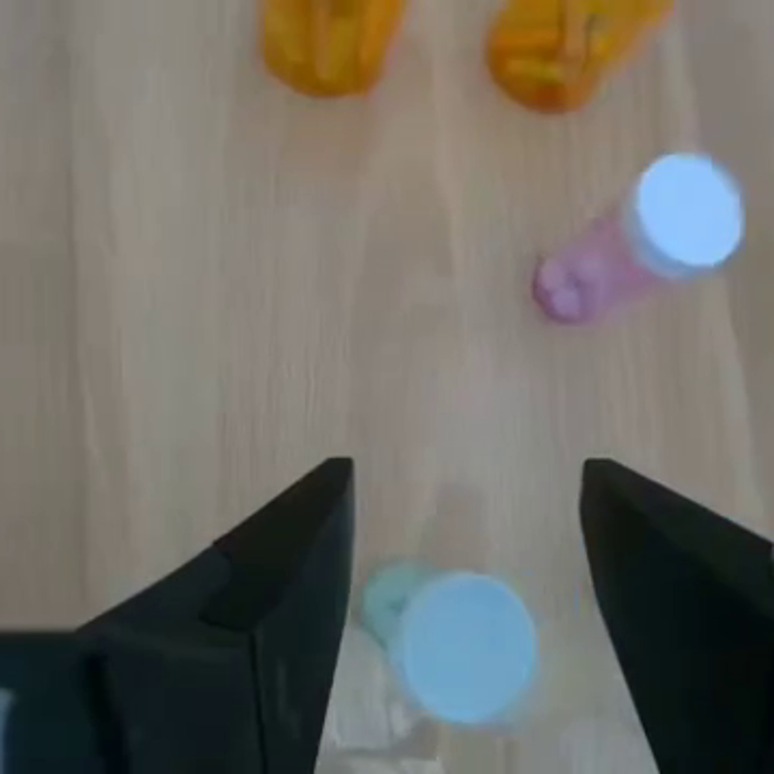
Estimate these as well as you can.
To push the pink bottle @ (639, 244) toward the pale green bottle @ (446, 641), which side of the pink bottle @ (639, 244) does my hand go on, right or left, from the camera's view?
Right
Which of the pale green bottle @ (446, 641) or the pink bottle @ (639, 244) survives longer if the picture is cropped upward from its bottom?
The pink bottle
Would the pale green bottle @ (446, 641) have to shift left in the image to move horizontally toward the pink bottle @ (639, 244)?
No
